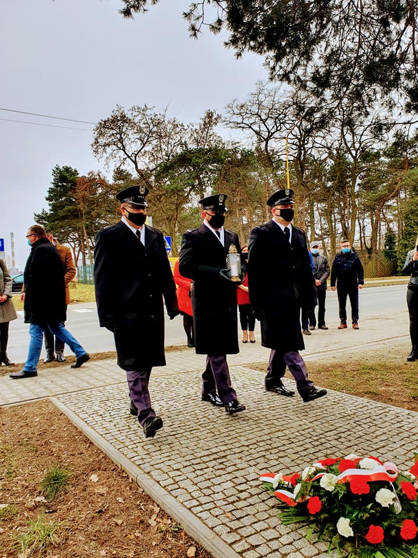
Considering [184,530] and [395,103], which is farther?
[395,103]

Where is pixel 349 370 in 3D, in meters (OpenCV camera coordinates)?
(1.94, 1.26, 6.62)

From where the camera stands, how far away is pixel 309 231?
126ft

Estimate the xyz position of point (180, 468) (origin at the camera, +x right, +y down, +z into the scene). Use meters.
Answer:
(-0.21, 1.38, 3.50)

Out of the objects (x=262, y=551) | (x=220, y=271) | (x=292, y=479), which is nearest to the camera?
(x=262, y=551)

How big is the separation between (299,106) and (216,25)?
1473mm

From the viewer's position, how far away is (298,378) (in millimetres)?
4902

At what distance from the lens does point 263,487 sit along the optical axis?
123 inches

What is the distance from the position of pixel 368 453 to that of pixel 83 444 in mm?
2346

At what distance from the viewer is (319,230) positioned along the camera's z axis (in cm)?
4731

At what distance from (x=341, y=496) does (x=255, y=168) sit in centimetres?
3004

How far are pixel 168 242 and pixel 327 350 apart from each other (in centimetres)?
1357

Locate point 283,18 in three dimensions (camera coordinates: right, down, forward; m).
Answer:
(0.90, -3.17, 5.86)

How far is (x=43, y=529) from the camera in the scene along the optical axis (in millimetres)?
2840

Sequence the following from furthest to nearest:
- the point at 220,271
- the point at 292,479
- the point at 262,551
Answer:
1. the point at 220,271
2. the point at 292,479
3. the point at 262,551

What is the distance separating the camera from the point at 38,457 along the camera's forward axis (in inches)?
154

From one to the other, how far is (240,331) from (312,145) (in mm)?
4897

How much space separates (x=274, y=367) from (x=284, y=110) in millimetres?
3735

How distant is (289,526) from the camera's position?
2.71m

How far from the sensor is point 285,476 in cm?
307

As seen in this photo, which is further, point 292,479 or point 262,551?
point 292,479

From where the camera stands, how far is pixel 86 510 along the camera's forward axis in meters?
3.10

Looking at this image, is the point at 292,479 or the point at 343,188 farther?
the point at 343,188
